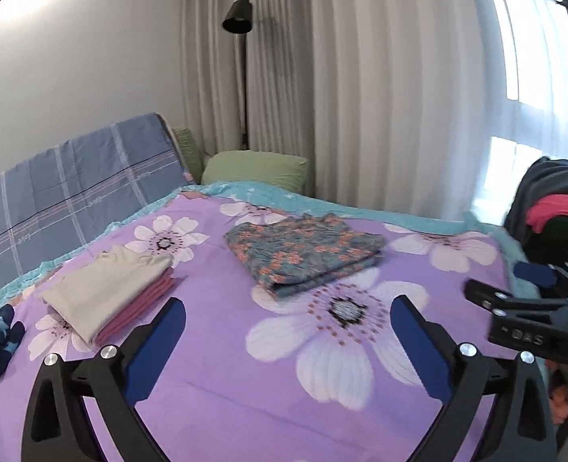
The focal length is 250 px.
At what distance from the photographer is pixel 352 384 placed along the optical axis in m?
0.203

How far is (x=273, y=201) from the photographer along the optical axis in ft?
2.555

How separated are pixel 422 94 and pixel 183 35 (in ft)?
4.684

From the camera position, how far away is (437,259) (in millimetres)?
380

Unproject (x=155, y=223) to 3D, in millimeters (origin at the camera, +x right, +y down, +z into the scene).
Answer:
(-382, -21, 659)

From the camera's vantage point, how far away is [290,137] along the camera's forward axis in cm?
101.1

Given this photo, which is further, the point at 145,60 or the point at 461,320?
the point at 145,60

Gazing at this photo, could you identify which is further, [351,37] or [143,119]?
[143,119]

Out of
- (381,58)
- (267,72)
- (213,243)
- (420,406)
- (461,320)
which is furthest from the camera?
(267,72)

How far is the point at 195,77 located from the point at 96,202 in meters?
0.950

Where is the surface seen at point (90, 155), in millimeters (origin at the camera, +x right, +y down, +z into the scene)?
(-862, -330, 805)

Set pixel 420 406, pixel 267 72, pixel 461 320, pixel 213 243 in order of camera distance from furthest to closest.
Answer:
1. pixel 267 72
2. pixel 213 243
3. pixel 461 320
4. pixel 420 406

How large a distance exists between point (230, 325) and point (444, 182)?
82.8 cm

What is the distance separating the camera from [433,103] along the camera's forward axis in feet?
2.116

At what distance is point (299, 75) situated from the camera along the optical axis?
859 mm

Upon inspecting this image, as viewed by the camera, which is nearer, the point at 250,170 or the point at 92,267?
the point at 92,267

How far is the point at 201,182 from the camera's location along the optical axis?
1149 millimetres

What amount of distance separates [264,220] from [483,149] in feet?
2.529

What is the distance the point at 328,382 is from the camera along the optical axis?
0.679 ft

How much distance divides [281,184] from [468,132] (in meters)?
0.704

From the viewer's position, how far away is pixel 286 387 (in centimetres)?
20.6

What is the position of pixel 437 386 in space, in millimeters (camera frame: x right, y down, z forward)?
(52, 54, 60)

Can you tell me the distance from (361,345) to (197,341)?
193mm
